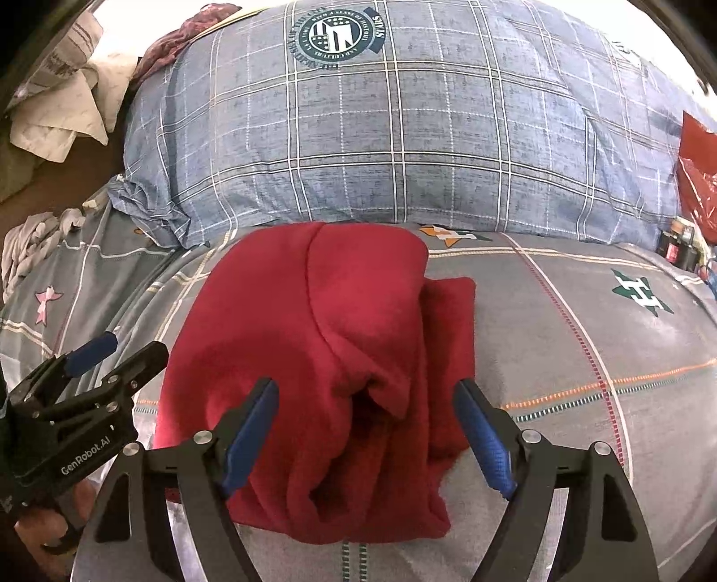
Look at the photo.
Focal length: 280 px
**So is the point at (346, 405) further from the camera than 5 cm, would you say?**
Yes.

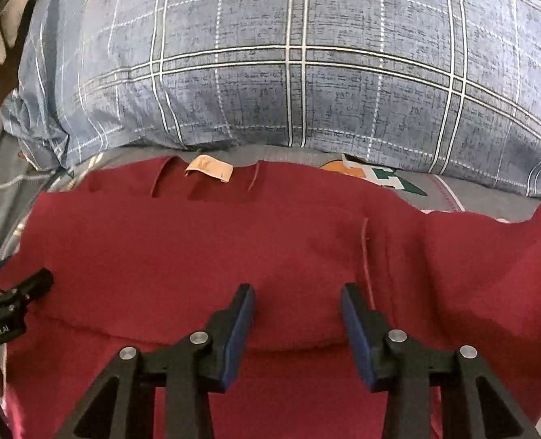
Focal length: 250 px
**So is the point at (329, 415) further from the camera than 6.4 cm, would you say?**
Yes.

